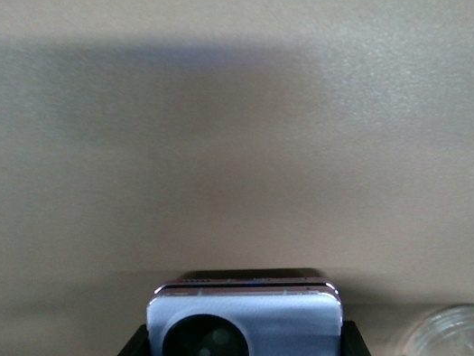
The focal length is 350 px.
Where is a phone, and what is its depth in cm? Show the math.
Pixel: (246, 341)
Opposite edges: (151, 345), (339, 345)
Size in pixels = 339 - 151 = 188 px
Physical size: about 7.1 cm
Depth = focal length * physical size / size in pixels = 350 * 7.1 / 188 = 13.2 cm
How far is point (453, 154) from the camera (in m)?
0.134
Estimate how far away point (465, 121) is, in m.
0.130
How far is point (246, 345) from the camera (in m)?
0.129
